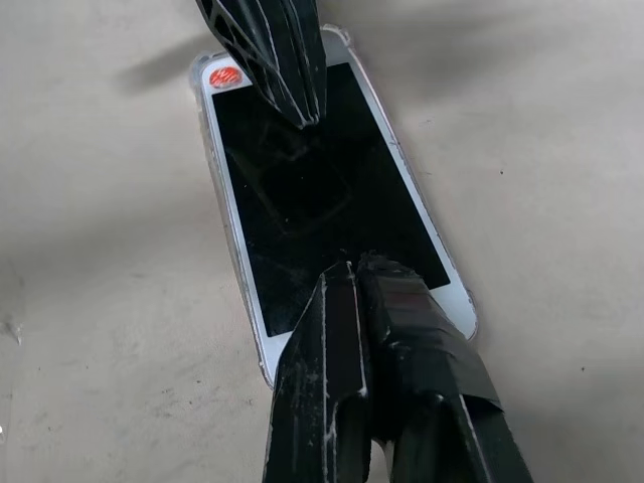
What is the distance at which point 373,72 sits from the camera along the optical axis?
0.460 ft

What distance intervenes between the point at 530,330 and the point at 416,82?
0.09 meters

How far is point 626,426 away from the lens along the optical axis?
0.315 feet

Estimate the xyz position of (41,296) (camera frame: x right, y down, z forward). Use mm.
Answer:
(-82, 16, 117)

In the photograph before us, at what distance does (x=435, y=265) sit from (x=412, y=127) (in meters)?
0.05

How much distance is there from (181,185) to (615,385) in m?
0.14

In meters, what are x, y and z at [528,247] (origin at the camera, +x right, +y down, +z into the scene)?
(0.062, 0.002, 0.116)

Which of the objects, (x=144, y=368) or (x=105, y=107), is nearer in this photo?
(x=144, y=368)

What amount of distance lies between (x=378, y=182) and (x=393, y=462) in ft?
0.27

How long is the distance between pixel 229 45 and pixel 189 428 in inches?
4.27

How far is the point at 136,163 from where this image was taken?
0.13 m

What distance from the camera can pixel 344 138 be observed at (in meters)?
0.13

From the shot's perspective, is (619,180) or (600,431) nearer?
(600,431)

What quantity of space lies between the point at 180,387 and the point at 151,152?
0.08 m

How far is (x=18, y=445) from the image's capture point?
4.01 inches

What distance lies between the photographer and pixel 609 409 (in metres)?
0.10

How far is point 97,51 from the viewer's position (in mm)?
148

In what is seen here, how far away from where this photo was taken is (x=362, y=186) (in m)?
0.12

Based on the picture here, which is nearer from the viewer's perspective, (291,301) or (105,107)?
(291,301)

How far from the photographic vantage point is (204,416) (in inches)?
4.07

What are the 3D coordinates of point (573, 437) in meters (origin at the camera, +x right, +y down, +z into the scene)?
(0.063, 0.048, 0.096)
